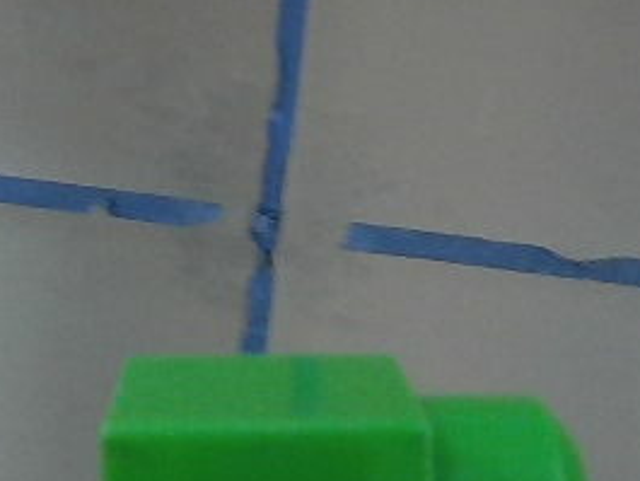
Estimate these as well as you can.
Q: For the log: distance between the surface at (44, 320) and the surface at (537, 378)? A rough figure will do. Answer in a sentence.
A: The 3D distance between the surface at (44, 320) and the surface at (537, 378) comes to 182 mm.
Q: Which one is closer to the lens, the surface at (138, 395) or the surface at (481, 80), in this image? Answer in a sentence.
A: Comparing how far the surface at (138, 395) and the surface at (481, 80) are from the camera, the nearer is the surface at (138, 395).
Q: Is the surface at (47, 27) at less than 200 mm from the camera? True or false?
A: False
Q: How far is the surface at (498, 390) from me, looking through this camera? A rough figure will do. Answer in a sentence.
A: The z-distance from the camera to the surface at (498, 390) is 419 mm.
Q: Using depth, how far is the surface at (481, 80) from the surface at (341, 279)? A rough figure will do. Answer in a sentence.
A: In the real scene, the surface at (481, 80) and the surface at (341, 279) are separated by 87 mm, point to point.
